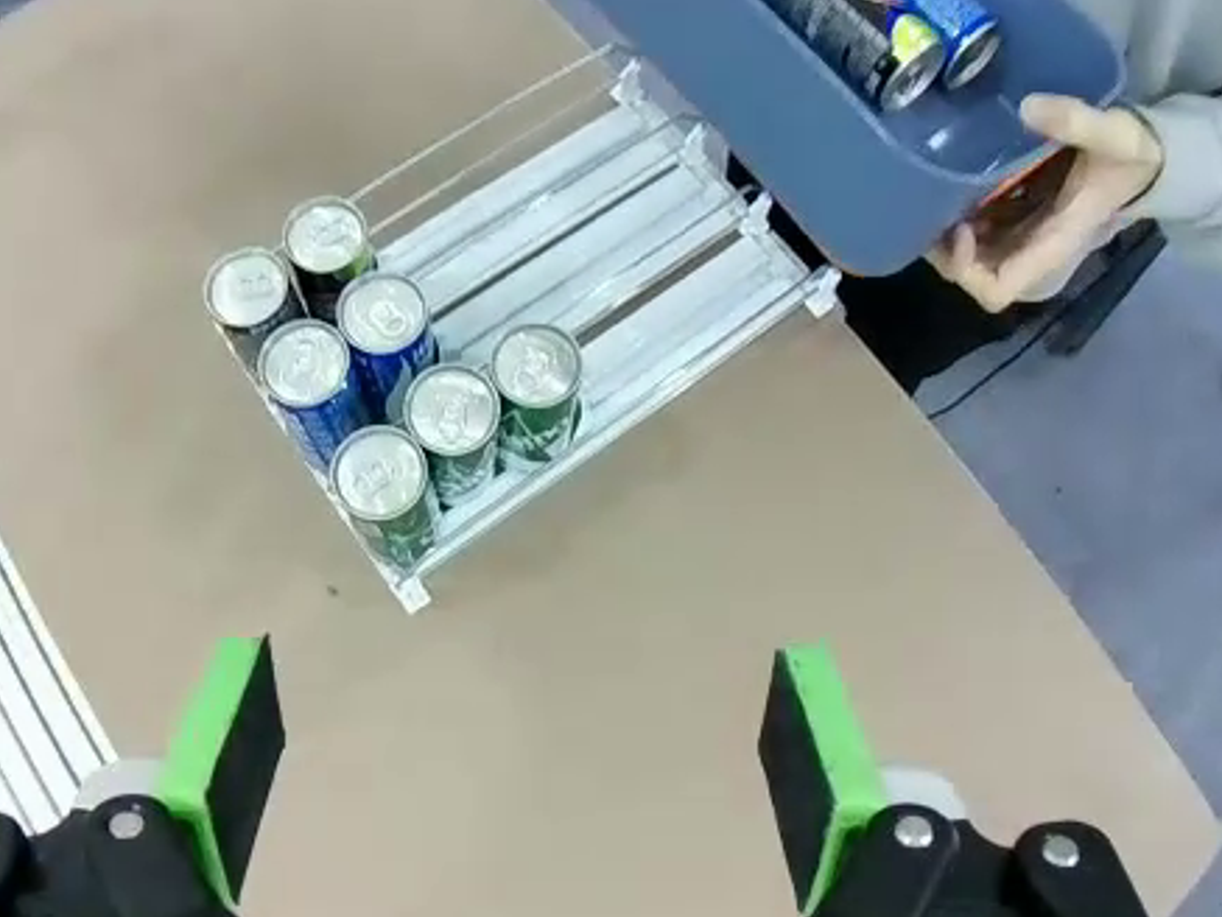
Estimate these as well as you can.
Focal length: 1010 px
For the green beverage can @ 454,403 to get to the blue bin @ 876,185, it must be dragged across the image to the right.
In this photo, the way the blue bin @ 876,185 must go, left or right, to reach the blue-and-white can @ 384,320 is left.
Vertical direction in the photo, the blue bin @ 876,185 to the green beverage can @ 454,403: down.
